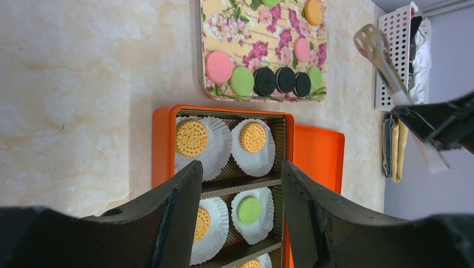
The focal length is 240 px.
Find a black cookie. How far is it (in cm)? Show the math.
Location: (285, 73)
Edge pixels: (285, 67), (285, 92)
Apparent size = 92 - 67 = 25 px
Actual size: about 4.5 cm
Depth = focal length * actual size / apparent size = 240 * 4.5 / 25 = 43.2 cm
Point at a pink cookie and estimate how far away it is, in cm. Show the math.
Location: (219, 67)
Edge pixels: (219, 51), (219, 83)
Apparent size = 83 - 51 = 32 px
Actual size: about 4.5 cm
Depth = focal length * actual size / apparent size = 240 * 4.5 / 32 = 33.8 cm
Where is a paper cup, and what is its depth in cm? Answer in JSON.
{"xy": [254, 162], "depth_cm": 39.4}
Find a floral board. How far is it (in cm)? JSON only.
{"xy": [252, 30], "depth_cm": 38.5}
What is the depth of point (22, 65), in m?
0.22
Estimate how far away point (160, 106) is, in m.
0.30
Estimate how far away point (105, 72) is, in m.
0.26
